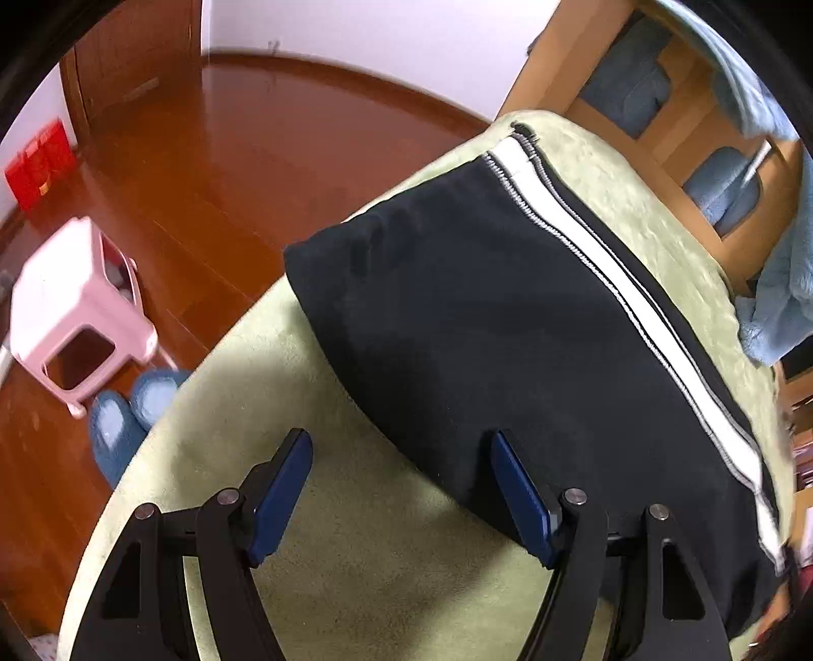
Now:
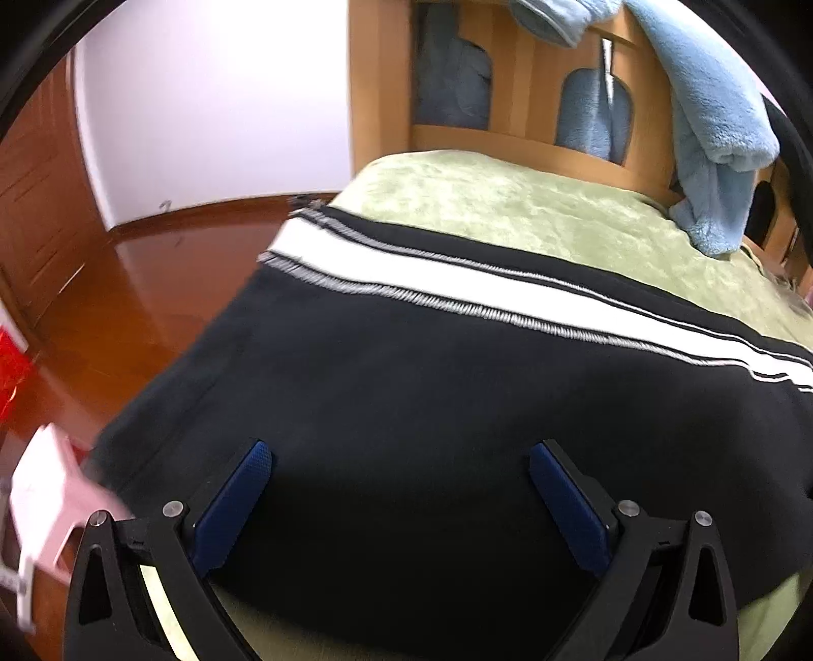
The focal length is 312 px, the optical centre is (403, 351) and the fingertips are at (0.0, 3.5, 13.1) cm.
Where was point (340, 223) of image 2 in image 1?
[540, 164]
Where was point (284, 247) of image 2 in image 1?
[500, 157]
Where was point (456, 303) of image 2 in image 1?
[604, 277]
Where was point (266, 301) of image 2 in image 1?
[478, 192]
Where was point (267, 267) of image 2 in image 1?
[485, 164]
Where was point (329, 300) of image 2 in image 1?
[520, 222]
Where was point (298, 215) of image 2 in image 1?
[514, 138]
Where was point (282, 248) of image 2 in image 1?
[499, 156]
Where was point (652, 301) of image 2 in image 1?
[701, 360]
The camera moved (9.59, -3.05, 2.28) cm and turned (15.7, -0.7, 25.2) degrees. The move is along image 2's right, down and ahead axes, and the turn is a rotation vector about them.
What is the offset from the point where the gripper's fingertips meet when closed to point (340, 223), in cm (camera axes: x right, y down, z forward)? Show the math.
Match in image 1: (540, 164)
Lens distortion: too large to triangulate
Estimated depth ≈ 21.7 cm
Right of the camera ≈ -4.7 cm
Down from the camera ≈ -9.5 cm
Offset = (right, down, depth) − fingertips = (-4.7, -9.5, 21.7) − (0.0, 3.5, 13.1) = (-4.7, -13.0, 8.6) cm
Between the fingers? no
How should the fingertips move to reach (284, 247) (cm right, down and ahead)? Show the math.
Match in image 1: (500, 157)
Lens distortion: too large to triangulate
Estimated depth ≈ 19.4 cm
Right of the camera ≈ -8.1 cm
Down from the camera ≈ -7.1 cm
Offset = (right, down, depth) − fingertips = (-8.1, -7.1, 19.4) − (0.0, 3.5, 13.1) = (-8.1, -10.6, 6.3) cm
Between the fingers? no
